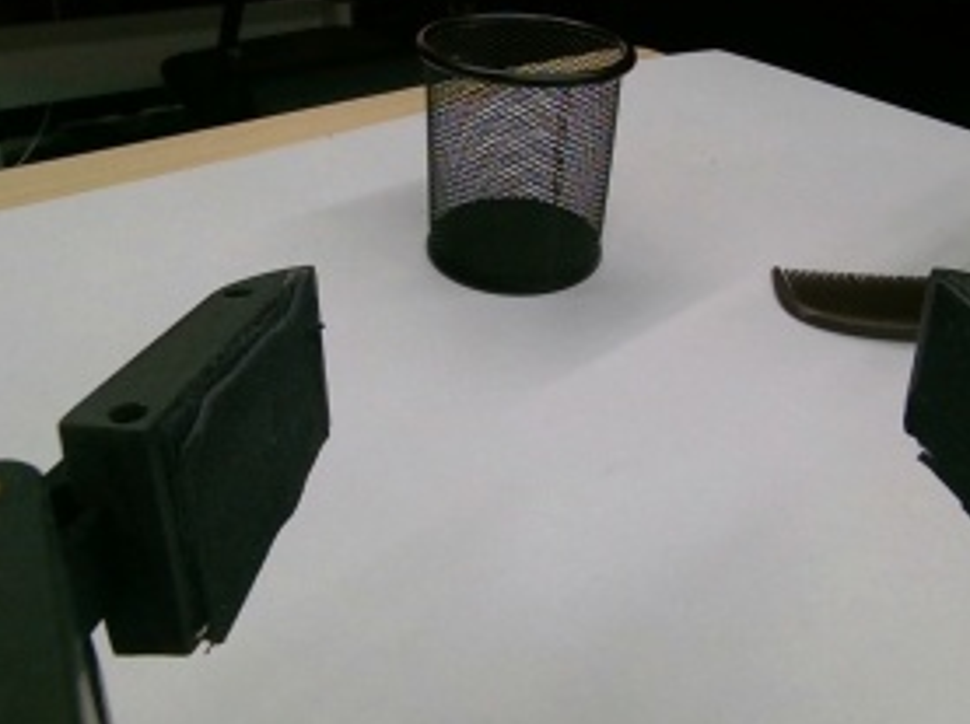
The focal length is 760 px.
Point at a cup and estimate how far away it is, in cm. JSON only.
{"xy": [537, 187], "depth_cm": 30.8}
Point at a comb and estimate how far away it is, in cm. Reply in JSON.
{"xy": [852, 302], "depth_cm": 33.8}
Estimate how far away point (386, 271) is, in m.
0.345
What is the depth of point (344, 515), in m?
0.231
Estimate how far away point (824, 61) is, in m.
1.338
